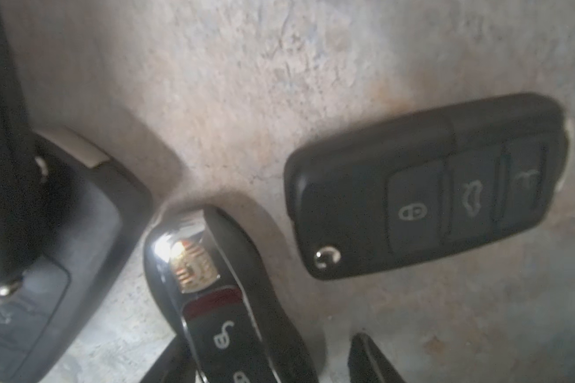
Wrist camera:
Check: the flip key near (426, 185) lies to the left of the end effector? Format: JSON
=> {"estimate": false}
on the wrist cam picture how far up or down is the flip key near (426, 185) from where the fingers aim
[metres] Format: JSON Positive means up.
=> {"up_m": 0.056}
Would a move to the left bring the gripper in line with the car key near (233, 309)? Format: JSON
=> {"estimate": true}
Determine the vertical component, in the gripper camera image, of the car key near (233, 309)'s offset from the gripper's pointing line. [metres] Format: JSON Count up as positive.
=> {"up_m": 0.025}
